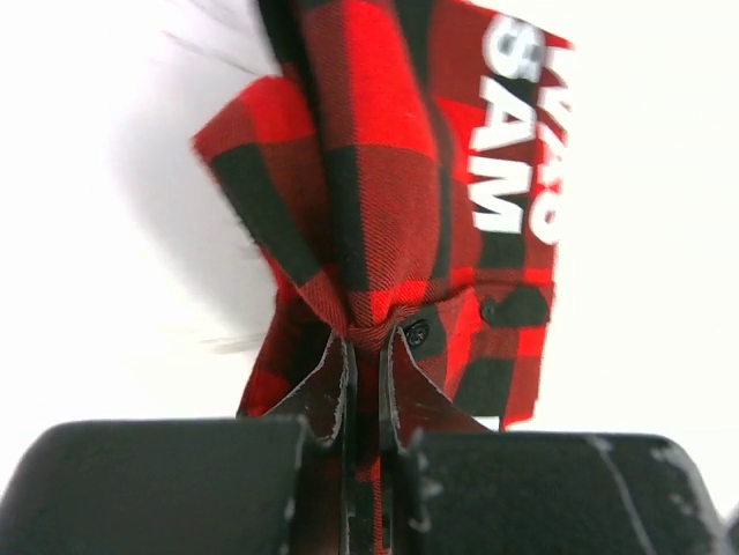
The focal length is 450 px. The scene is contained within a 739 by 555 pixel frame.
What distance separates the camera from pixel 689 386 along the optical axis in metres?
0.36

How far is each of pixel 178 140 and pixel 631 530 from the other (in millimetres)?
270

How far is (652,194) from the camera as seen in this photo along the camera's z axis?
31.5cm

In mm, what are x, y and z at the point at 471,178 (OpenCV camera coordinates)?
(45, -48, 215)

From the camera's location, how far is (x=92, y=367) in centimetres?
26.3

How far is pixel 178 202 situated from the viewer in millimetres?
255

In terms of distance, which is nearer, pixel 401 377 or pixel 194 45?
pixel 401 377

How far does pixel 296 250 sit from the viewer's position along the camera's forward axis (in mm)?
121

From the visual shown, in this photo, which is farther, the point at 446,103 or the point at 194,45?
the point at 194,45

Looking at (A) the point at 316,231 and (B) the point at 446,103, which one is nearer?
(A) the point at 316,231

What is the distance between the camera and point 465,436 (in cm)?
3.3

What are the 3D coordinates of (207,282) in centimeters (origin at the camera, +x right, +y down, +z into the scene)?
(-10.0, 0.2, 26.6)

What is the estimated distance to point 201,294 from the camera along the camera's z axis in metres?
0.27

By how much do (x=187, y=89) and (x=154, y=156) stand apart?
4.1cm

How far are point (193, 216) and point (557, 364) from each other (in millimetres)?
264

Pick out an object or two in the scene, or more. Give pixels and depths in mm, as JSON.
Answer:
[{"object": "fabric", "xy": [393, 220], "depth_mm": 125}]

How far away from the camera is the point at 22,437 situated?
0.26 metres

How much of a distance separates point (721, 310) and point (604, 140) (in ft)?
0.56
